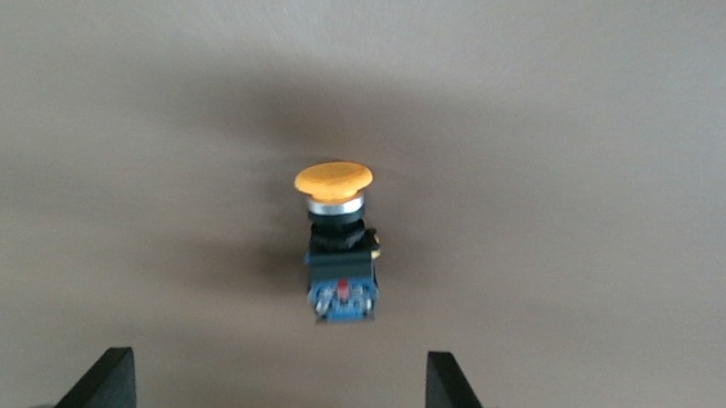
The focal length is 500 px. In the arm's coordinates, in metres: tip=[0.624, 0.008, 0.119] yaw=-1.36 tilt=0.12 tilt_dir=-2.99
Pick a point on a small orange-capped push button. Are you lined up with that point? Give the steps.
Small orange-capped push button: pixel (333, 181)
Where the gripper would land: (297, 243)
Gap right in the image ≈ 0.019 m
Gap up in the image ≈ 0.041 m
Image right, in the arm's axes = (cos(yaw), sin(yaw)) = (cos(-1.36), sin(-1.36)) = (0.209, -0.978)
Image up, in the arm's axes = (-sin(yaw), cos(yaw)) = (0.978, 0.209)
Move = gap right × image right + gap up × image up = 0.019 × (0.209, -0.978) + 0.041 × (0.978, 0.209) = (0.044, -0.010) m
Goal = tip + move = (0.624, 0.008) + (0.044, -0.010) = (0.668, -0.002) m
Length of the move = √(0.044² + (-0.010)²) = 0.045 m
Lined up (within 0.02 m)? 0.045 ≥ 0.02, so no
